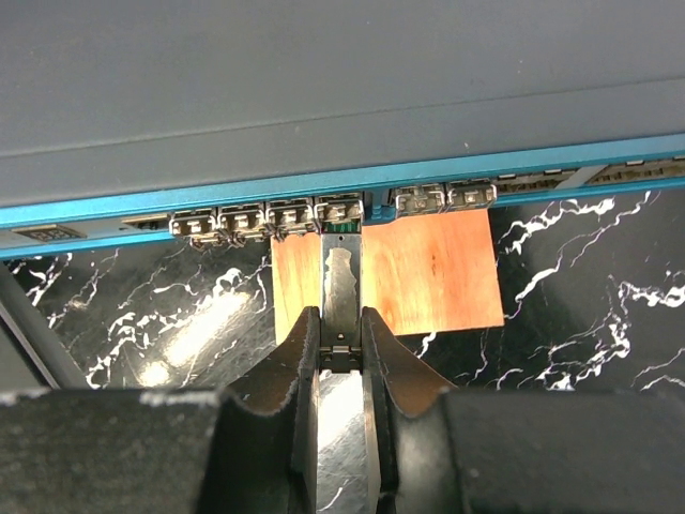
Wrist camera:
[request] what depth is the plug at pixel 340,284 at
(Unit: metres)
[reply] 0.135 metres.
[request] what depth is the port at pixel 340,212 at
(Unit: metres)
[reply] 0.123 metres.
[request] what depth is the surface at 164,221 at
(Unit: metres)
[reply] 0.142 metres.
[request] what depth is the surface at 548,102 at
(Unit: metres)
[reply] 0.115 metres.
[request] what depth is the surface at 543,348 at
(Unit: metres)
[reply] 0.400 metres.
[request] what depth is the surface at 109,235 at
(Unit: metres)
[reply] 0.149 metres.
